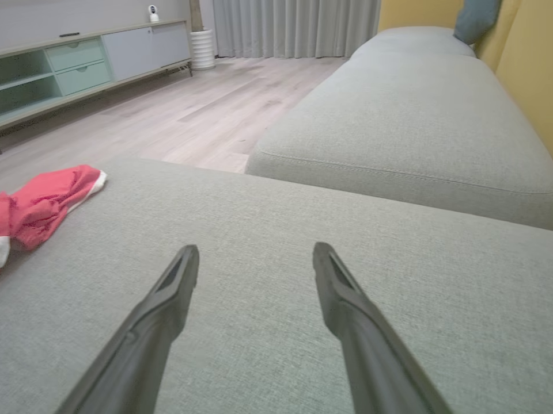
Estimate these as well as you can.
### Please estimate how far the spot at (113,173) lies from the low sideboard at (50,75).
roughly 1.919 metres

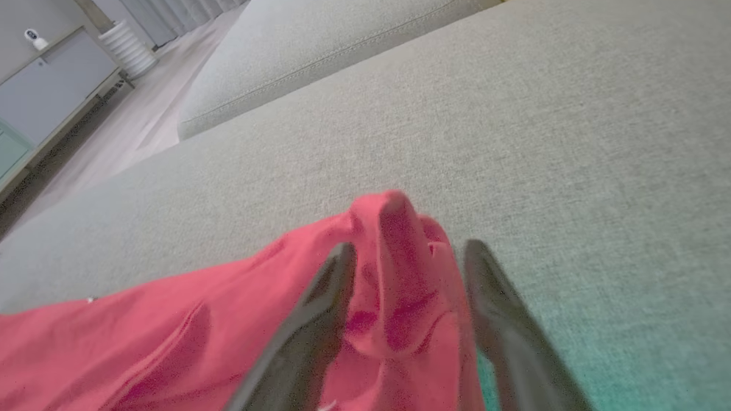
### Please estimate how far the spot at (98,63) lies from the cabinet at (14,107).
roughly 0.763 metres

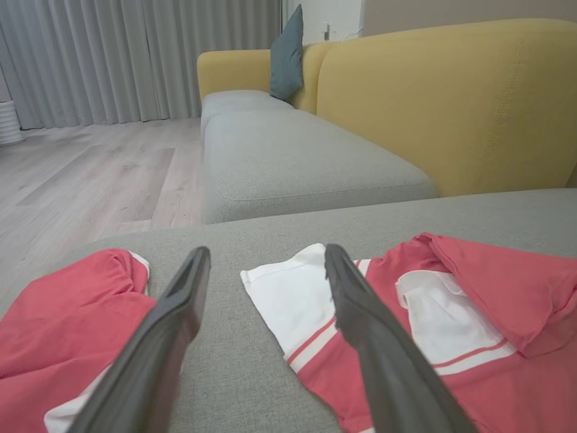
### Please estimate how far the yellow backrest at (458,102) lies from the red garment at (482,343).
roughly 0.648 metres

